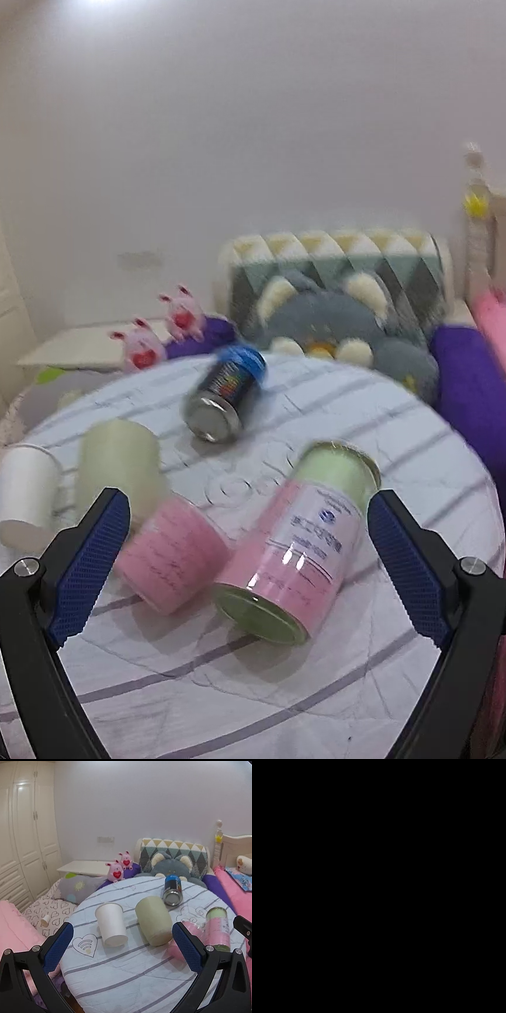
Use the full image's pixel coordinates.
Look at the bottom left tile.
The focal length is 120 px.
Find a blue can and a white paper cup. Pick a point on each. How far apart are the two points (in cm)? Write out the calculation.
Blue can: pixel (172, 890), depth ≈ 34.8 cm
White paper cup: pixel (111, 924), depth ≈ 24.7 cm
Offset in the image plane ≈ 19.3 cm
Depth offset = 34.8 − 24.7 = 10.1 cm
Total distance = √(offset in the image plane² + depth offset²) = √(19.3² + 10.1²) = 21.8 cm
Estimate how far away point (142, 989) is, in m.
0.16
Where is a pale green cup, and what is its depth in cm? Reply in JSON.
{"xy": [152, 923], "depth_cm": 24.2}
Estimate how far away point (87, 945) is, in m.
0.26
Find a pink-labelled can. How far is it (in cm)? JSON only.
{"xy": [218, 927], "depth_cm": 18.7}
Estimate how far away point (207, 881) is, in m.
0.80
